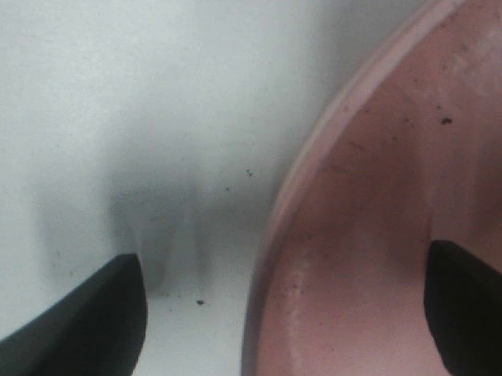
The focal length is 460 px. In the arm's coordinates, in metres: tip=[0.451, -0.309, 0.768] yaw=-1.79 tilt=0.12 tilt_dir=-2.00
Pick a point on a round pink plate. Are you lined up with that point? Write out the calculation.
Round pink plate: at (423, 187)
Where the gripper would land: (275, 279)
Error right in the picture ≈ 0.038 m
Error up in the picture ≈ 0.024 m
Picture right, in the arm's axes = (cos(yaw), sin(yaw)) = (cos(-1.79), sin(-1.79)) = (-0.217, -0.976)
Picture up, in the arm's axes = (-sin(yaw), cos(yaw)) = (0.976, -0.217)
Move = error right × picture right + error up × picture up = 0.038 × (-0.217, -0.976) + 0.024 × (0.976, -0.217) = (0.015, -0.042) m
New position = tip + move = (0.451, -0.309) + (0.015, -0.042) = (0.466, -0.351) m
Distance to move = √(0.015² + (-0.042)²) = 0.045 m
Lined up (within 0.02 m)? 0.045 ≥ 0.02, so no
